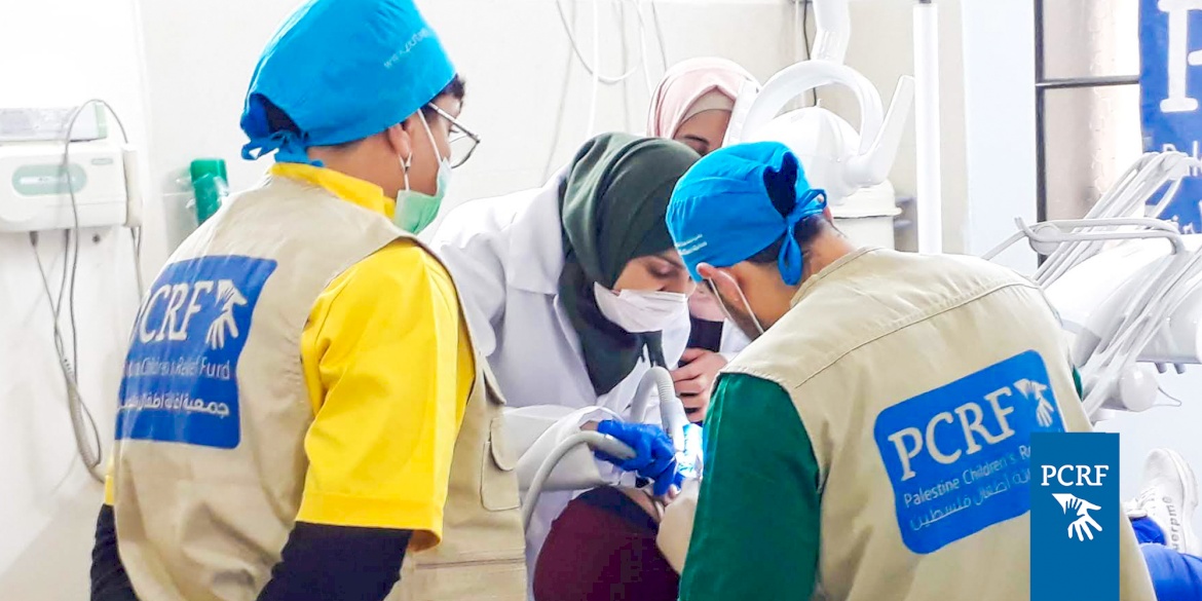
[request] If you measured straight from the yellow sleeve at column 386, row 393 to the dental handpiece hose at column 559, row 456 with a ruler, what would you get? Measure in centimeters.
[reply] ~71.0cm.
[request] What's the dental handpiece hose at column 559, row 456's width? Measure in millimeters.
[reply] ~20mm.
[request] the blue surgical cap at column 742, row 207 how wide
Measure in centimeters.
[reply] ~21.3cm.
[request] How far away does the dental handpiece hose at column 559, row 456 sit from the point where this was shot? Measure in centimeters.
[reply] ~277.8cm.
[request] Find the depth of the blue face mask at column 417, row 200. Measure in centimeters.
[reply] ~240.6cm.
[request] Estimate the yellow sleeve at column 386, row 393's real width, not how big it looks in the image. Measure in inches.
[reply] ~7.1in.
